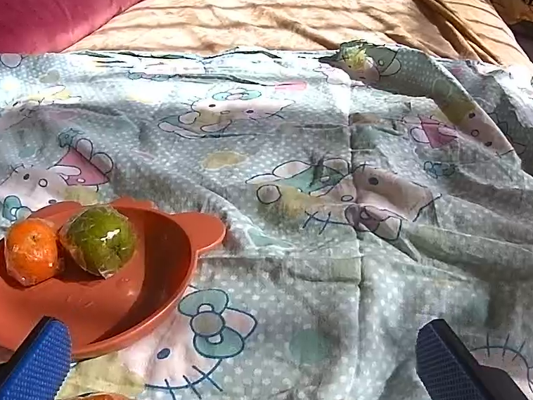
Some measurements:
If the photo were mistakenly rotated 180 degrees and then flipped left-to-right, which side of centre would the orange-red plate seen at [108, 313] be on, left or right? left
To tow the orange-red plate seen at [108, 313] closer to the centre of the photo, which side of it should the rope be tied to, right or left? right
